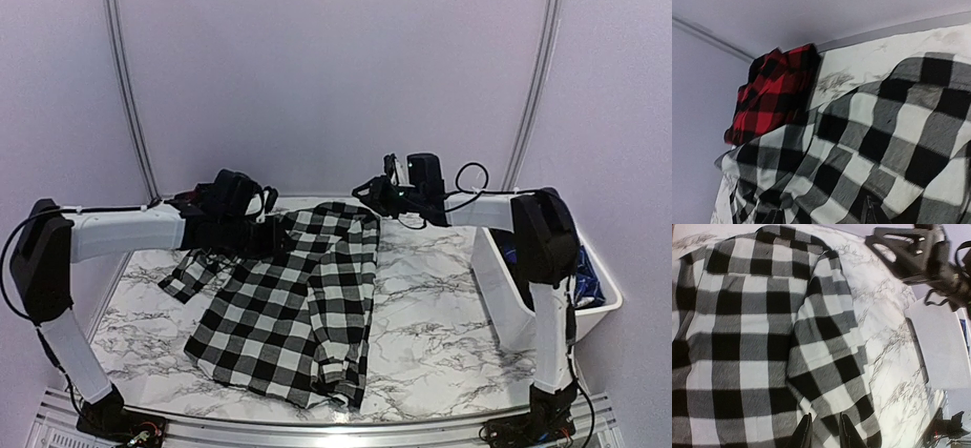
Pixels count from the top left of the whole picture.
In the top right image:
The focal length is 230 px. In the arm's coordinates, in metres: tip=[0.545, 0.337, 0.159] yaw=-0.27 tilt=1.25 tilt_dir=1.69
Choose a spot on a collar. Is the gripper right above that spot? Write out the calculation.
Collar: at (955, 74)
Going straight down, the gripper lands at: (929, 219)
Offset right in the image ≈ 0.061 m
Offset up in the image ≈ 0.130 m
Image right, in the arm's axes = (cos(yaw), sin(yaw)) = (cos(-0.27), sin(-0.27)) = (0.964, -0.267)
Image up, in the arm's axes = (-sin(yaw), cos(yaw)) = (0.267, 0.964)
Move = offset right × image right + offset up × image up = 0.061 × (0.964, -0.267) + 0.130 × (0.267, 0.964) = (0.094, 0.109) m
Goal = tip + move = (0.545, 0.337) + (0.094, 0.109) = (0.639, 0.446) m
Length of the move = √(0.094² + 0.109²) = 0.144 m
Lined up (within 0.02 m)? 0.144 ≥ 0.02, so no
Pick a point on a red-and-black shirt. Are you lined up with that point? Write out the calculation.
Red-and-black shirt: at (770, 94)
Going straight down, the gripper lands at: (929, 219)
Offset right in the image ≈ -0.220 m
Offset up in the image ≈ 0.239 m
Image right, in the arm's axes = (cos(yaw), sin(yaw)) = (cos(-0.27), sin(-0.27)) = (0.964, -0.267)
Image up, in the arm's axes = (-sin(yaw), cos(yaw)) = (0.267, 0.964)
Move = offset right × image right + offset up × image up = -0.220 × (0.964, -0.267) + 0.239 × (0.267, 0.964) = (-0.148, 0.289) m
Goal = tip + move = (0.545, 0.337) + (-0.148, 0.289) = (0.397, 0.626) m
Length of the move = √((-0.148)² + 0.289²) = 0.325 m
Lined up (within 0.02 m)? 0.325 ≥ 0.02, so no
